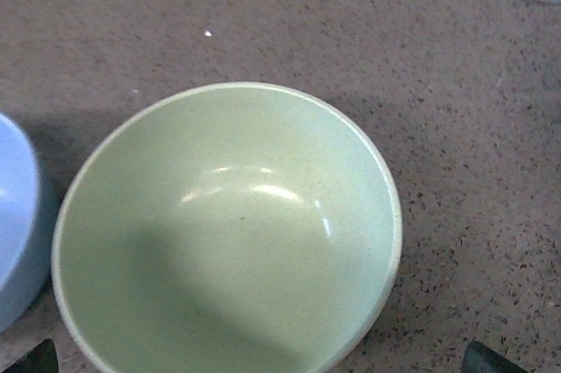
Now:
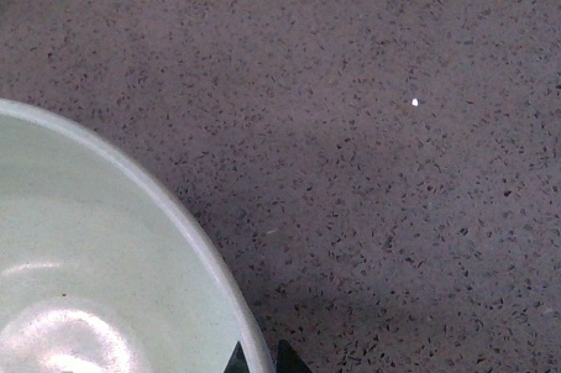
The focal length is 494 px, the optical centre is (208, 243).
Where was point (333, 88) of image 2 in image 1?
[154, 33]
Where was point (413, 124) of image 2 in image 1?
[204, 48]
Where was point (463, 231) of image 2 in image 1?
hidden
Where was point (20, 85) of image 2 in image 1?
out of view
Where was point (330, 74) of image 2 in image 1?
[153, 24]
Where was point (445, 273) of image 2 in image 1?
hidden
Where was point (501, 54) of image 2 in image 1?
out of view
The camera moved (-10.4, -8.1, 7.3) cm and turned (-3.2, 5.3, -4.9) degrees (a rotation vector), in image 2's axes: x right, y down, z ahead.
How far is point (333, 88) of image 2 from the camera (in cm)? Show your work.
In image 1: (154, 33)
Lens distortion: small
Without the rotation = (154, 33) rotated by (3.2, -5.3, 4.9) degrees = (125, -9)
Shift in x = 125 - 333 = -208 px
Pixels from centre = 125 - 208 = -83 px
Depth = (focal length · move right - pixels from centre · move ahead) / shift = (494 · (-10.4) - (-83) · 7.3) / (-208) = (-5137.6 - (-605.9)) / (-208) = -4531.7 / (-208) = 21.8 cm
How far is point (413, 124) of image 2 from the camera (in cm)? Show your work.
In image 1: (204, 48)
Lens distortion: small
Without the rotation = (204, 48) rotated by (3.2, -5.3, 4.9) degrees = (176, 13)
Shift in x = 176 - 413 = -237 px
Pixels from centre = 176 - 208 = -32 px
Depth = (focal length · move right - pixels from centre · move ahead) / shift = (494 · (-10.4) - (-32) · 7.3) / (-237) = (-5137.6 - (-233.6)) / (-237) = -4904 / (-237) = 20.7 cm
